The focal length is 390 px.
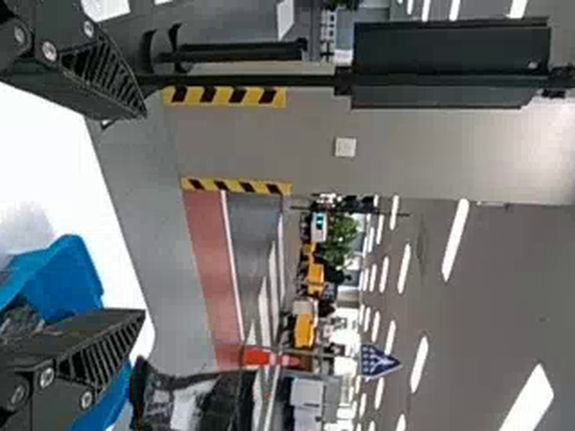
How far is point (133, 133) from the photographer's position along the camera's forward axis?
2.140 metres

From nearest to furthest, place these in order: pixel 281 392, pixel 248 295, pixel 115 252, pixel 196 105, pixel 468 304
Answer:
1. pixel 115 252
2. pixel 196 105
3. pixel 468 304
4. pixel 248 295
5. pixel 281 392

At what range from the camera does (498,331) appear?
345.6 centimetres

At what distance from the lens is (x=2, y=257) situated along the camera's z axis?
46.0cm

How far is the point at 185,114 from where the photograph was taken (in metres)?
2.481

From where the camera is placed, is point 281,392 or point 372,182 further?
point 281,392

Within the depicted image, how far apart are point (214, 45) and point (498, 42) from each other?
171.4 cm

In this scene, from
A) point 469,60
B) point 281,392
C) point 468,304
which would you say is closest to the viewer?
point 469,60

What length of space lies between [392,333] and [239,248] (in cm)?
352.2

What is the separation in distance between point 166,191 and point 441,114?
179.1cm

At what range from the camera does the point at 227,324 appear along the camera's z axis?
14.157ft

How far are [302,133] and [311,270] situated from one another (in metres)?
6.823

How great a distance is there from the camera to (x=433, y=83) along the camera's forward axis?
1.479 meters

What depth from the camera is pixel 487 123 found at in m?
2.258

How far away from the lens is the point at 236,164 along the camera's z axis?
2632 millimetres

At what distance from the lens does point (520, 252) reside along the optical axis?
10.628 feet

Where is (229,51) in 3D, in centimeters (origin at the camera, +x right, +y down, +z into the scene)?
(-35.2, -99.0, 232.0)

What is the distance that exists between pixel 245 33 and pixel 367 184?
2.763 metres

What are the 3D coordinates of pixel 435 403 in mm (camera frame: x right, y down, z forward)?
(1832, 2328, 4821)

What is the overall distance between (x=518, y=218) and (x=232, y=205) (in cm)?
274.4

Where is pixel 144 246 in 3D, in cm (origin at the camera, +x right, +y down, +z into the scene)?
(-88.1, 19.4, 238.0)

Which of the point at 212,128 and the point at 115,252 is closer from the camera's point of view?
the point at 115,252

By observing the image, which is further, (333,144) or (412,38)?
(333,144)
